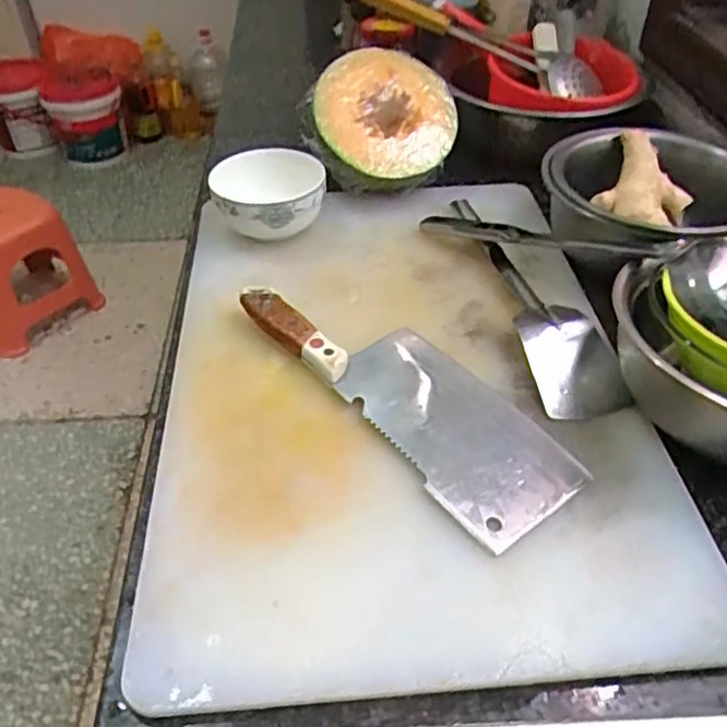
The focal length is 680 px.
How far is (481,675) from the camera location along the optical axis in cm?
37.6

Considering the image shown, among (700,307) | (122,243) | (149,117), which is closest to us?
(700,307)

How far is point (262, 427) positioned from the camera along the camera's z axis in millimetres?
498

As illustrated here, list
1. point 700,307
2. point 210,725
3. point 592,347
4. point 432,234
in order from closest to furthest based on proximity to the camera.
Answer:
1. point 210,725
2. point 700,307
3. point 592,347
4. point 432,234

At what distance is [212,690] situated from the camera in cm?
37.2

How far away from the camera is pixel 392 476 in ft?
1.531

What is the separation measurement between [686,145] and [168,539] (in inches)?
23.95

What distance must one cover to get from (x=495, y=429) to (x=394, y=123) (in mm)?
399

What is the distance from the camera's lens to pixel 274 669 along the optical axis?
0.379 meters

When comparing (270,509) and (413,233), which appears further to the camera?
(413,233)

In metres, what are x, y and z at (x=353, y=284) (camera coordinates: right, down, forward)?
(-0.010, -0.073, 0.630)

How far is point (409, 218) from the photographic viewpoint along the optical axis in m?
0.719

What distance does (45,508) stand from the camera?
1.412m

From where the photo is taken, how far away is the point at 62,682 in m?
1.136

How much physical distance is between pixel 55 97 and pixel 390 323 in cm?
208.8

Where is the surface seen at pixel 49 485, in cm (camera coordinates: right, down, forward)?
(-66.8, 25.9, 145.3)

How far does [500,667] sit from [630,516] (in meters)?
0.144

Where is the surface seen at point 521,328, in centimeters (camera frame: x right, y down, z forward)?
(13.2, -3.0, 57.2)

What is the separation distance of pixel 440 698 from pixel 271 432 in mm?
209

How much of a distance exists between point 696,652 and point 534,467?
144 mm

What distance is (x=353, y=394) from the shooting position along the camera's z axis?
0.513 m

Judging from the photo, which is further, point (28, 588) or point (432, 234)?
point (28, 588)

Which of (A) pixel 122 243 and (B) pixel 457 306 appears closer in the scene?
(B) pixel 457 306
